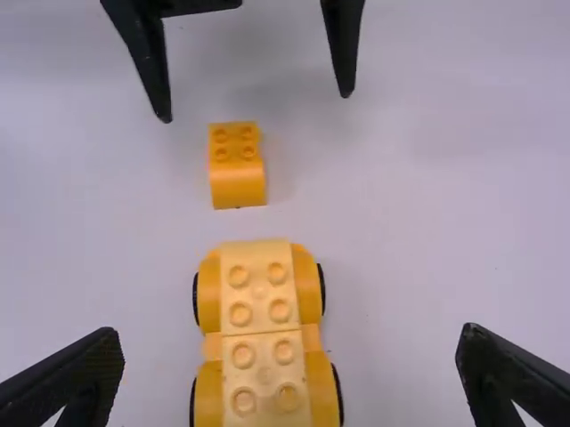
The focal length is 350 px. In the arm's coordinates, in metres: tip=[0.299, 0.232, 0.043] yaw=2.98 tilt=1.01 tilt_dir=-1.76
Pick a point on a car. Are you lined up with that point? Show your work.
Car: at (263, 338)
Where the gripper would land if it went straight down: (284, 370)
Gap right in the image ≈ -0.008 m
Gap up in the image ≈ 0.012 m
Image right, in the arm's axes = (cos(yaw), sin(yaw)) = (cos(2.98), sin(2.98)) = (-0.987, 0.161)
Image up, in the arm's axes = (-sin(yaw), cos(yaw)) = (-0.161, -0.987)
Move = gap right · image right + gap up · image up = -0.008 · (-0.987, 0.161) + 0.012 · (-0.161, -0.987) = (0.006, -0.013) m
Target = tip + move = (0.299, 0.232) + (0.006, -0.013) = (0.305, 0.219) m
Length of the move = √(0.006² + (-0.013)²) = 0.014 m
Lined up (within 0.02 m)? 0.014 < 0.02, so yes
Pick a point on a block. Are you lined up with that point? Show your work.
Block: at (238, 170)
Where the gripper would land if it went straight down: (284, 370)
Gap right in the image ≈ -0.026 m
Gap up in the image ≈ 0.109 m
Image right, in the arm's axes = (cos(yaw), sin(yaw)) = (cos(2.98), sin(2.98)) = (-0.987, 0.161)
Image up, in the arm's axes = (-sin(yaw), cos(yaw)) = (-0.161, -0.987)
Move = gap right · image right + gap up · image up = -0.026 · (-0.987, 0.161) + 0.109 · (-0.161, -0.987) = (0.008, -0.112) m
Target = tip + move = (0.299, 0.232) + (0.008, -0.112) = (0.307, 0.120) m
Length of the move = √(0.008² + (-0.112)²) = 0.112 m
Lined up (within 0.02 m)? 0.112 ≥ 0.02, so no
